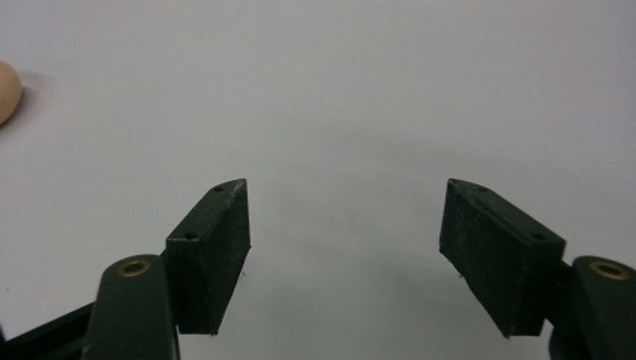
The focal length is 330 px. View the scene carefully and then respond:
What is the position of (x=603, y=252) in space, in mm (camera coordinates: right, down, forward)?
(107, 27, 121)

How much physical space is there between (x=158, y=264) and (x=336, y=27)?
197 millimetres

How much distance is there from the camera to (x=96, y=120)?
6.70 inches

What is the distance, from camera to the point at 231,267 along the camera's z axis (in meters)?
0.082

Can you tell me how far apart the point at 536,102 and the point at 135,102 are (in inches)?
8.41

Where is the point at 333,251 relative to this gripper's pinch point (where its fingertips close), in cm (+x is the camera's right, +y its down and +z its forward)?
(-0.3, 2.1, 1.2)

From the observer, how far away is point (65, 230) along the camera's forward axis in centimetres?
13.2

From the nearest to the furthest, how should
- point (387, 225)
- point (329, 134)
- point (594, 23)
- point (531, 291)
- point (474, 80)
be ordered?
1. point (531, 291)
2. point (387, 225)
3. point (329, 134)
4. point (474, 80)
5. point (594, 23)

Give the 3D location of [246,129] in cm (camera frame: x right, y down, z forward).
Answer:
(-3.5, -2.5, 16.3)

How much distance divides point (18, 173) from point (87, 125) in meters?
0.037

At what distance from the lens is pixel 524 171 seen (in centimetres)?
14.3

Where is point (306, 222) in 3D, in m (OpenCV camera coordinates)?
(-0.004, 0.017, 0.131)

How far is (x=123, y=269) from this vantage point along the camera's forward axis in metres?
0.063

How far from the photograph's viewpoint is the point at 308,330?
10.8 centimetres

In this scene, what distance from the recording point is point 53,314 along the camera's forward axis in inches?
4.44

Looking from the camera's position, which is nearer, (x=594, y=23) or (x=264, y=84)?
(x=264, y=84)

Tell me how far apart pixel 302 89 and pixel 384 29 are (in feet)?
0.260

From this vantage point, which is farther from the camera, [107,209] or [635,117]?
[635,117]

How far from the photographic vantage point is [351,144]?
15.5cm

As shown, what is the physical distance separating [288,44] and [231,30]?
0.043 metres

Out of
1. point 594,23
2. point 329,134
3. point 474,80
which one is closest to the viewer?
point 329,134

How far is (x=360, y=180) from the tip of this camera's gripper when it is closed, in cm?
3.3

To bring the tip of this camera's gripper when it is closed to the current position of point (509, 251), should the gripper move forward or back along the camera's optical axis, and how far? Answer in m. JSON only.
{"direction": "back", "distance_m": 0.045}

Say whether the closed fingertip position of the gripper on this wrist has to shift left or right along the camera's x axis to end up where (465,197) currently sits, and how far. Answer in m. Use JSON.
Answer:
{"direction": "right", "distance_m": 0.029}

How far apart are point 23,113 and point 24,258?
0.310 feet

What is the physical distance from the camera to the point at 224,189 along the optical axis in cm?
8.9

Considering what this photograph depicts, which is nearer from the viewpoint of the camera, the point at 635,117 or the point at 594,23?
the point at 635,117
